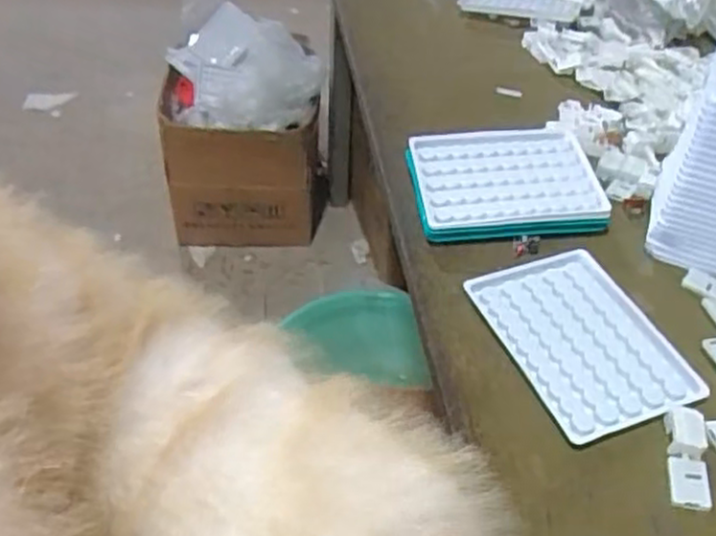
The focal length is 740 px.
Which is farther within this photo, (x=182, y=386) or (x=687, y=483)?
(x=687, y=483)

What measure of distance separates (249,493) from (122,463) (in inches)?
1.94

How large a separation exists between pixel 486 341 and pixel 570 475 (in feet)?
0.319

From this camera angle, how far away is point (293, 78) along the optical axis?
1368 millimetres

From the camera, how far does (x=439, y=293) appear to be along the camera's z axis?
47.3 cm

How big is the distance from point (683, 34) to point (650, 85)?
6.35 inches

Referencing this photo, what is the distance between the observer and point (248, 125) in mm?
1345

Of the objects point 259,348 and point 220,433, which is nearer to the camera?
point 220,433

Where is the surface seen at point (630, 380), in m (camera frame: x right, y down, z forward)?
(0.158, 0.065, 0.417)

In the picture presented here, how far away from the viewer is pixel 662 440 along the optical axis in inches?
15.12

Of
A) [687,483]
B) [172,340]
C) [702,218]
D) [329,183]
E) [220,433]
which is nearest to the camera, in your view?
[220,433]

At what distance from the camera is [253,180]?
1424mm

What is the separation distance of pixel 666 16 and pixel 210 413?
671mm

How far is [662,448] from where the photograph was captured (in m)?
0.380

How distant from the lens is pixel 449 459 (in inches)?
10.07

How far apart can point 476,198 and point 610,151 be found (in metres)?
0.148

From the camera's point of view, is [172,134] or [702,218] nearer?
[702,218]

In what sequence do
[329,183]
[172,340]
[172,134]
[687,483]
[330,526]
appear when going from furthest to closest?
[329,183] > [172,134] > [687,483] > [172,340] > [330,526]

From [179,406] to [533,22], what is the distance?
62.8 cm

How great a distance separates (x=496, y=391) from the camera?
410 mm

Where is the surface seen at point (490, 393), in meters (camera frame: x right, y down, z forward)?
(0.074, 0.070, 0.409)

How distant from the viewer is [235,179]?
1.412m

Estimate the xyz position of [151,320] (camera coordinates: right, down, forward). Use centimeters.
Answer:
(-7.9, 2.0, 29.4)
